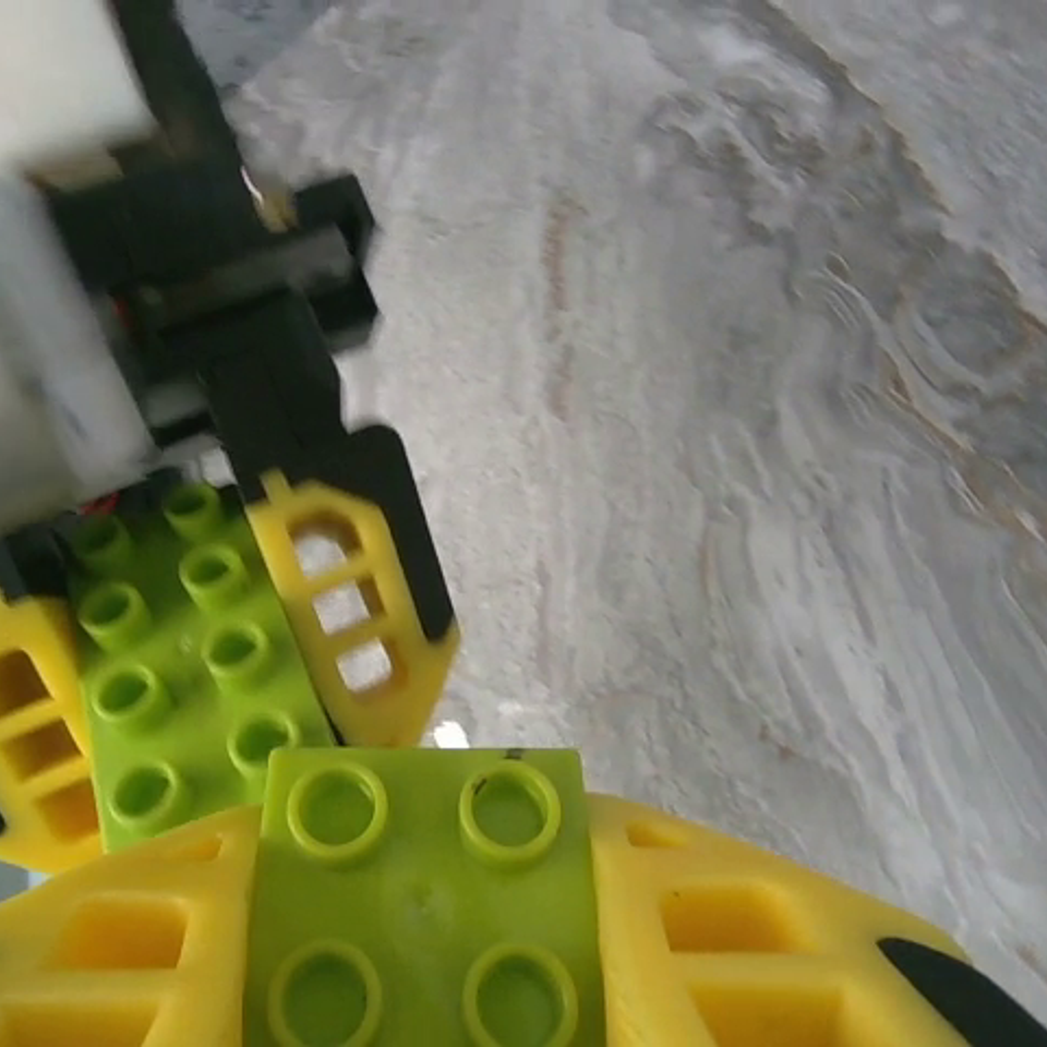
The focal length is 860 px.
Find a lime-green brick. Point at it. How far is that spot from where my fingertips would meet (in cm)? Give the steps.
Where the fingertips would meet: pixel (420, 847), depth ~ 9.3 cm
Lime-green brick: pixel (424, 917), depth ~ 7.6 cm
Forward = object depth - fingertip depth = 7.6 - 9.3 = -1.7 cm
Right of the fingertips ~ 0.0 cm
Down from the fingertips ~ 0.0 cm
Total distance = sqrt(forward**2 + right**2 + down**2) = sqrt((-1.7)**2 + 0.0**2 + 0.0**2) = 1.7 cm
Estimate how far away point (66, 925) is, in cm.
7.1
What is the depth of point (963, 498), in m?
0.241
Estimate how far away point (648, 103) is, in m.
0.377
